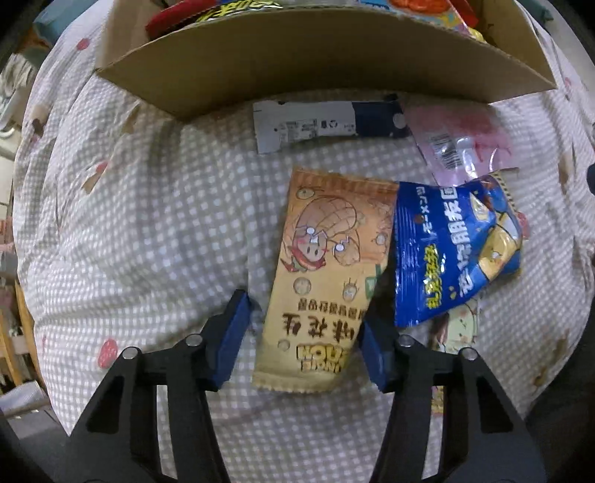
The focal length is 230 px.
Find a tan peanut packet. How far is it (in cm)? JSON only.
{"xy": [333, 255], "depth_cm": 9.6}
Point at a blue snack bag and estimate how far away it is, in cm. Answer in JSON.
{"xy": [459, 237], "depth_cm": 9.1}
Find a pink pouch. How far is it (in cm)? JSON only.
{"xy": [461, 138], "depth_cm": 11.7}
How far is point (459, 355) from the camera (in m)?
0.060
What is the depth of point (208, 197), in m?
0.112
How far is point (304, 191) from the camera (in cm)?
10.8
